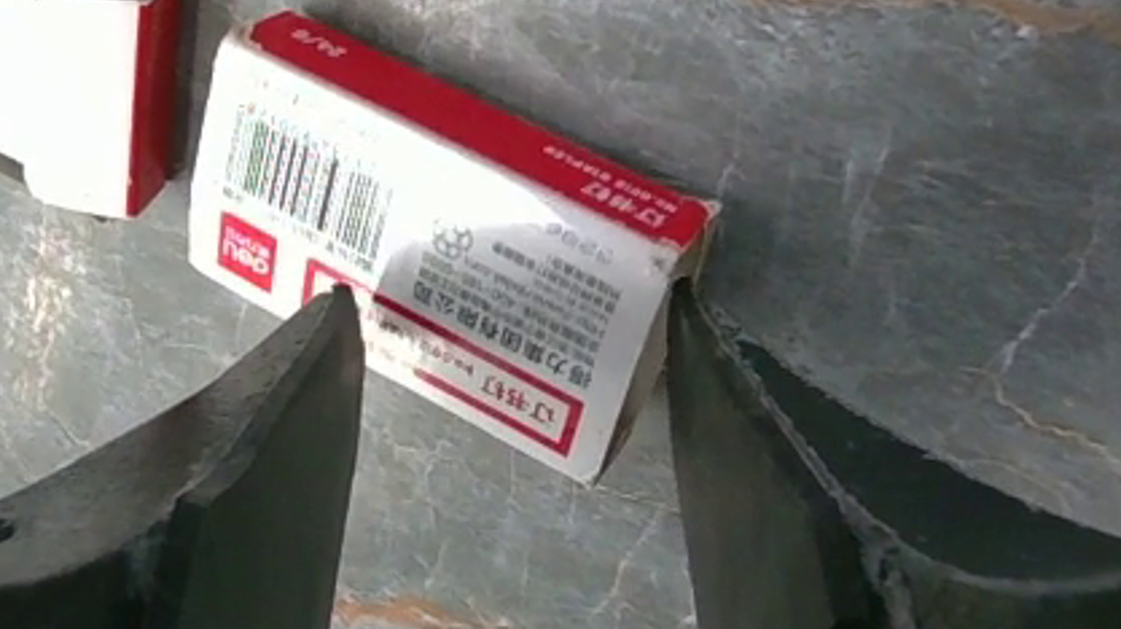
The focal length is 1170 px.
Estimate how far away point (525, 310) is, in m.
0.146
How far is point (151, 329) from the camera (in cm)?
20.5
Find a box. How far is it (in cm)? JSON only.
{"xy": [383, 186], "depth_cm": 14.9}
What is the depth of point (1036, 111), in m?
0.128
